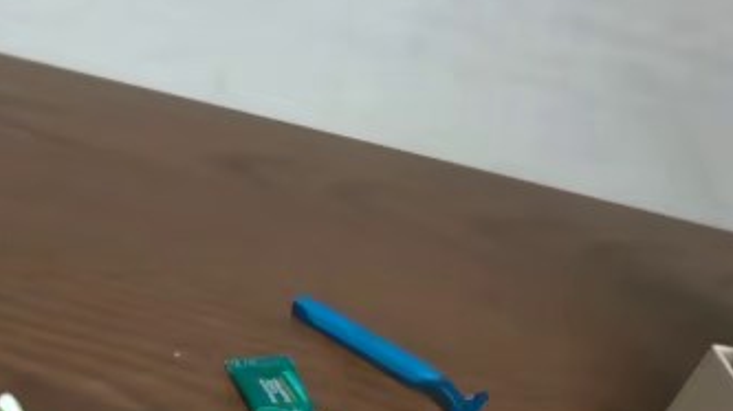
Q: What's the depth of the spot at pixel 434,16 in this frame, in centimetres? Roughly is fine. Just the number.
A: 57
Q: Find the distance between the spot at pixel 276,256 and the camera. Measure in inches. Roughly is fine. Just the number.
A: 17
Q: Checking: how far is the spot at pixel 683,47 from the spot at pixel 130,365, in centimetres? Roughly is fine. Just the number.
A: 49
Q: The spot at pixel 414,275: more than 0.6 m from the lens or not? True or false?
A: false
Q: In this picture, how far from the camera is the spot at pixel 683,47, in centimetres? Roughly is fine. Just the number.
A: 59
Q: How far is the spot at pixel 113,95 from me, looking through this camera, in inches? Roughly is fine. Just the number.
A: 22
